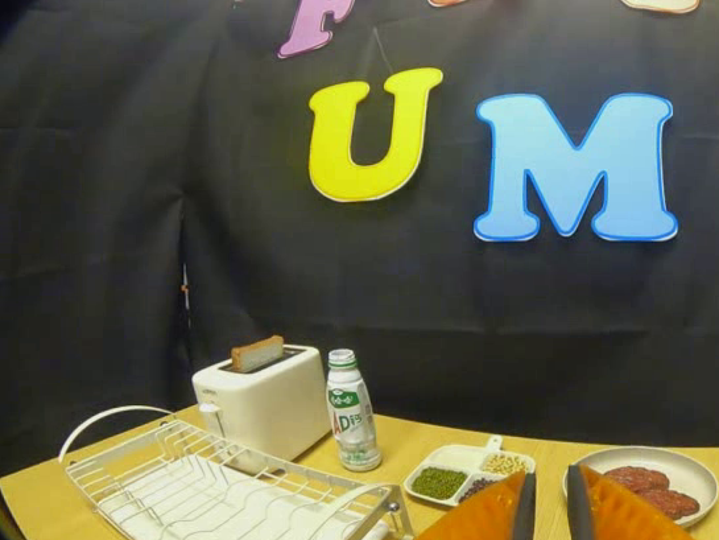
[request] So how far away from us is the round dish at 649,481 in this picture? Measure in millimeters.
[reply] 388 millimeters, roughly.
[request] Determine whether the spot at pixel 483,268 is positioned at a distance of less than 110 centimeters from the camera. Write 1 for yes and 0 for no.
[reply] 1
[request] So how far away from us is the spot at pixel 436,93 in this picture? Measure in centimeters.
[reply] Close to 77.6 centimeters.
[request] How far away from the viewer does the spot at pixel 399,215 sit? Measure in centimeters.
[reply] The camera is 80.6 centimeters from the spot at pixel 399,215.
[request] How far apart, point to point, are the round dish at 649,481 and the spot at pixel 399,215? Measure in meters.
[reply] approx 0.652 meters
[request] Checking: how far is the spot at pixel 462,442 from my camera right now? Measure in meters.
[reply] It's about 0.629 meters away.
